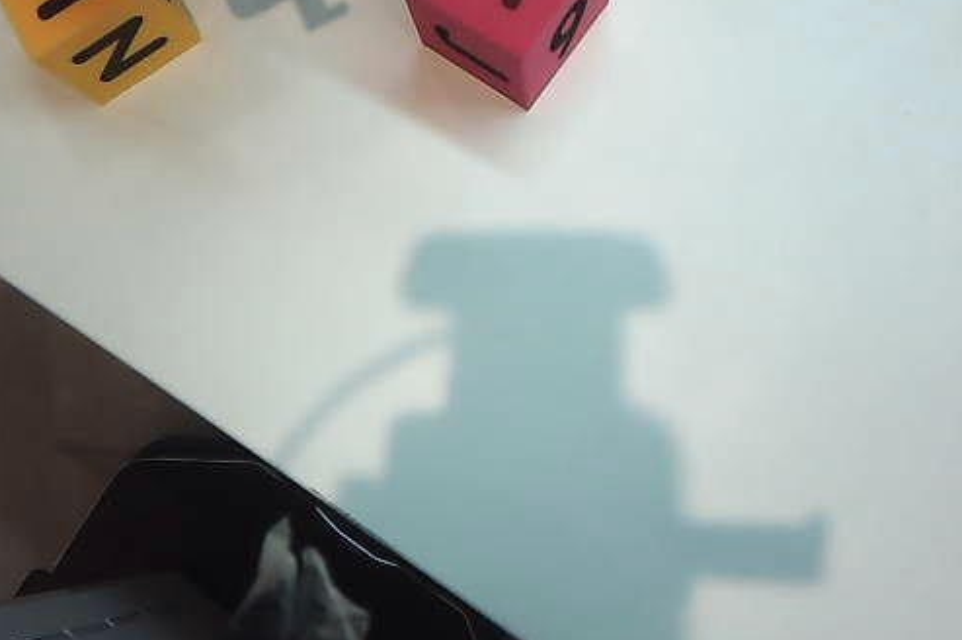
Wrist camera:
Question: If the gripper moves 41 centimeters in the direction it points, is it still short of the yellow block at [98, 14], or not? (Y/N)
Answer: N

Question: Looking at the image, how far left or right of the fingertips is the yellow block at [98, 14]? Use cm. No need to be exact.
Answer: 10 centimeters left

